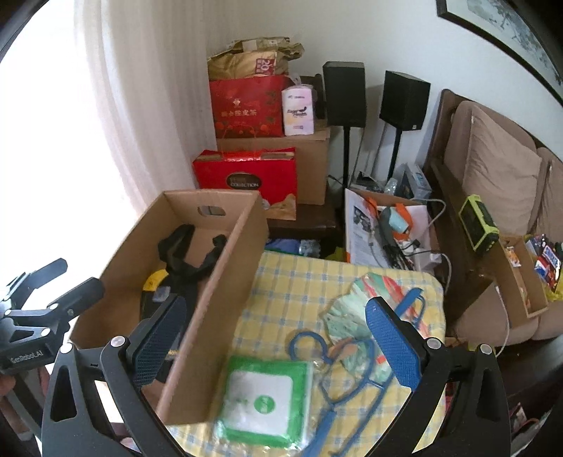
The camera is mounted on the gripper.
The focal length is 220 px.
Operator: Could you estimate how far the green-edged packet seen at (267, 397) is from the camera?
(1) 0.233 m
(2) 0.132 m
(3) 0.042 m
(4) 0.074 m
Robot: 1
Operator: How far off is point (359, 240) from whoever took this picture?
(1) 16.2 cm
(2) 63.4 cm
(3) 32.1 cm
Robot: 2
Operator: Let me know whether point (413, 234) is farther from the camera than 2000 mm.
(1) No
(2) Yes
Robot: 1
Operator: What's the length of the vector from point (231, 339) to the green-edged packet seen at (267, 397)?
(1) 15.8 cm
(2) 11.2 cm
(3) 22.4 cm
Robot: 2
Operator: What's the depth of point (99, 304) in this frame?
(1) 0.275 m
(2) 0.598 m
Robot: 1
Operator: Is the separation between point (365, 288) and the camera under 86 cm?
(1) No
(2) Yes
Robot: 2
